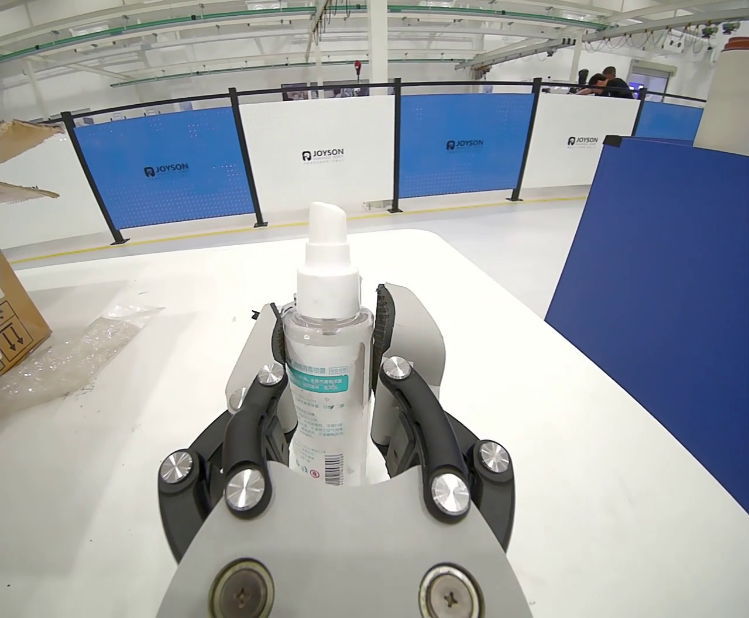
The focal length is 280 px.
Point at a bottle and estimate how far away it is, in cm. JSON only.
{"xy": [329, 327], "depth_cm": 10.4}
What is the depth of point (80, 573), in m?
0.113
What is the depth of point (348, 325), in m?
0.105
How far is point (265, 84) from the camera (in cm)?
390.8
